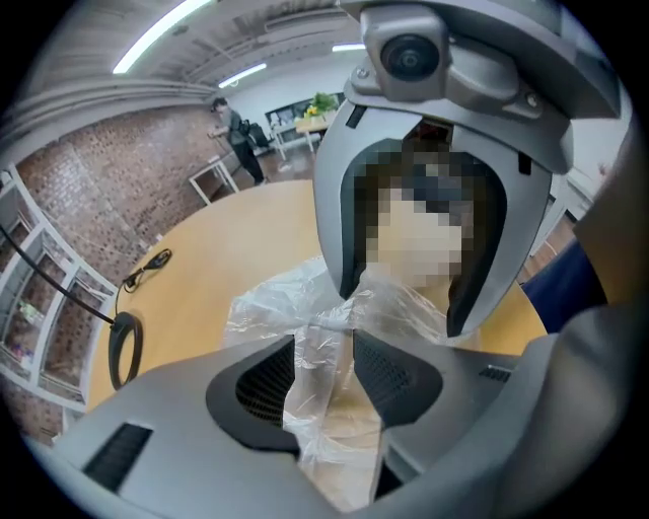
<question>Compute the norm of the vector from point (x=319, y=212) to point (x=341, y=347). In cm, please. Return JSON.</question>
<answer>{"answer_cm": 9.8}</answer>
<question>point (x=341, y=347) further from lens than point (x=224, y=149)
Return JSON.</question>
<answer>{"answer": false}</answer>
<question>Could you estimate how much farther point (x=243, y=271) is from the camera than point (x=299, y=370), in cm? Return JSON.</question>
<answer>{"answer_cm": 8.0}</answer>
